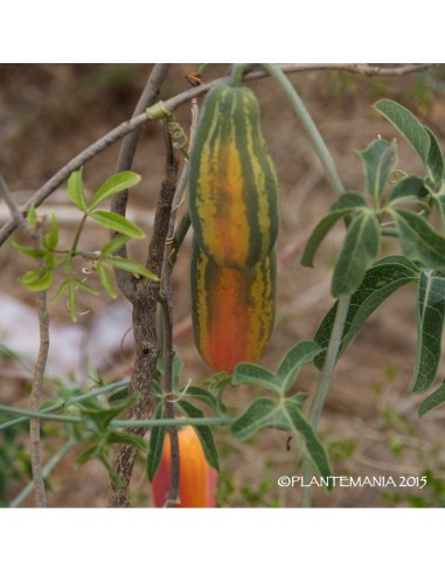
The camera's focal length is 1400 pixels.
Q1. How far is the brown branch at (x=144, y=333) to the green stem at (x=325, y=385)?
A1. 15.1 centimeters

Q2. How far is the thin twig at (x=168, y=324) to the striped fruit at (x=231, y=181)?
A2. 13.8 centimeters

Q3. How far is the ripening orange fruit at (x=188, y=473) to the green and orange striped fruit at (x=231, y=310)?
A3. 19.8 centimeters

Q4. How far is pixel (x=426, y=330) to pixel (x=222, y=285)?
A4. 14.3 centimeters

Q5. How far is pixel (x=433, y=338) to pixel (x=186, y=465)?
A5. 22.9 centimeters

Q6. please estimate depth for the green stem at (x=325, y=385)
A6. 85.0 centimeters

